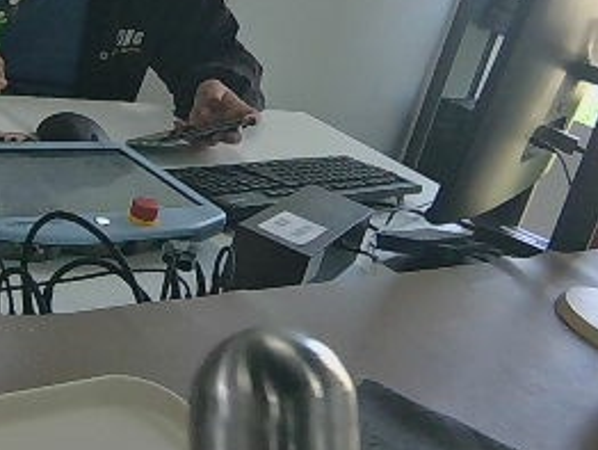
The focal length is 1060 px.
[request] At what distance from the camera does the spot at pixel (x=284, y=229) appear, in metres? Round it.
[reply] Approximately 1.08 metres.
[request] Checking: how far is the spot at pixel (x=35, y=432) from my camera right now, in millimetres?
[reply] Maybe 545 millimetres.
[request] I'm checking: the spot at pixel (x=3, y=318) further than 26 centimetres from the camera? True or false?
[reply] True.
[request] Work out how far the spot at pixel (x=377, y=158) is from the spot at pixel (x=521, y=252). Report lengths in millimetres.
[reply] Estimated: 359 millimetres.
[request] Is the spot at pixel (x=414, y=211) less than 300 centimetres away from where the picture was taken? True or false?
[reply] True.
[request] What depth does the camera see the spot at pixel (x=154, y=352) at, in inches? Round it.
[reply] I'd estimate 26 inches.
